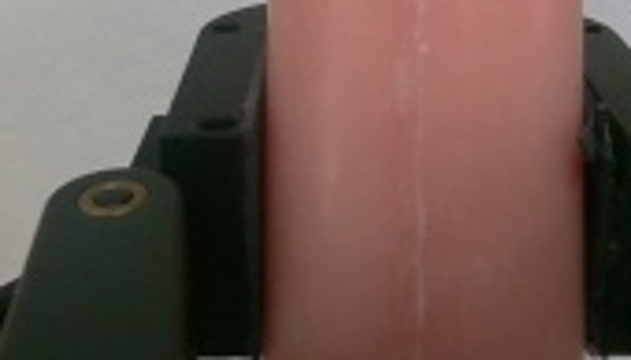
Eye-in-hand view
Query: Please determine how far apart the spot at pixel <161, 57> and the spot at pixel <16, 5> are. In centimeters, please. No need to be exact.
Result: 3 cm.
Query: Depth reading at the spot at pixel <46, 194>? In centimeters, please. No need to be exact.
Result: 17 cm.
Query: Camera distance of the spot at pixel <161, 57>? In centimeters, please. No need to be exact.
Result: 18 cm.
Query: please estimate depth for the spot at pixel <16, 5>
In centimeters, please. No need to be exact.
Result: 18 cm.
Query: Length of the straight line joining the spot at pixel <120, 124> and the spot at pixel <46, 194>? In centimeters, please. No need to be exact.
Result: 2 cm.
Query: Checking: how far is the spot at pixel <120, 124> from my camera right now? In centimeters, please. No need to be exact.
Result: 18 cm.
